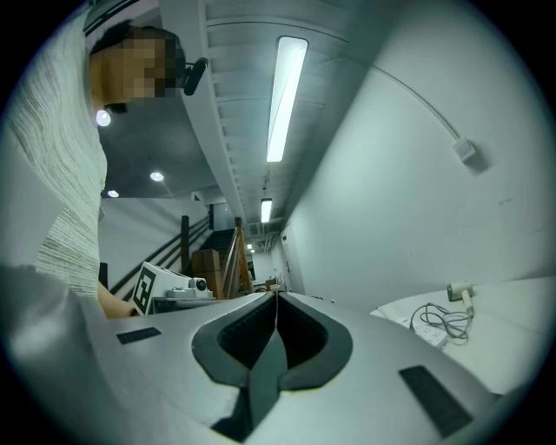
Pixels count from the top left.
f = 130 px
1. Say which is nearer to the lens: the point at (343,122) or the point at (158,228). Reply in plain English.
It's the point at (343,122).
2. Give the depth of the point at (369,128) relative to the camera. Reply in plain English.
Its depth is about 0.71 m.
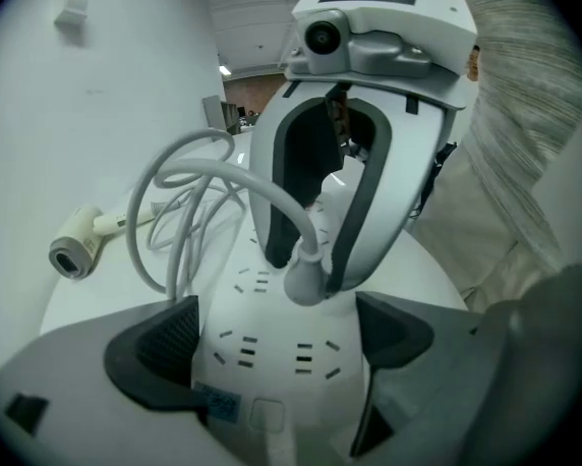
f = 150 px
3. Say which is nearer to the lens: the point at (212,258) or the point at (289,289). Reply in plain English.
It's the point at (289,289).
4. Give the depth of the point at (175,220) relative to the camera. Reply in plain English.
Its depth is about 0.20 m.
